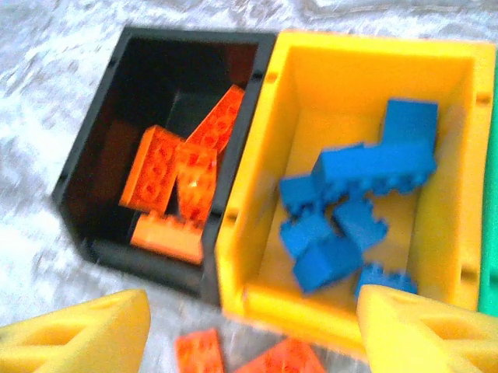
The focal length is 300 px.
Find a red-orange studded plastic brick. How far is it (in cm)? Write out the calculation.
Pixel: (198, 349)
Endpoints: (177, 356), (220, 350)
Size in pixels = √((220 - 177)² + (356 - 350)²) = 43 px
Real size ≈ 3.2 cm
Distance = focal length × real size / size in pixels = 300 × 3.2 / 43 = 22.3 cm
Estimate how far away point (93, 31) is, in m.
0.351
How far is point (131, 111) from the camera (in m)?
0.239
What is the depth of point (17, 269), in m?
0.282
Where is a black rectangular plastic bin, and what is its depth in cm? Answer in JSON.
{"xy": [165, 78], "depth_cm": 26.4}
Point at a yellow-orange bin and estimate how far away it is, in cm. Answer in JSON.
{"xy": [329, 85], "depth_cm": 21.4}
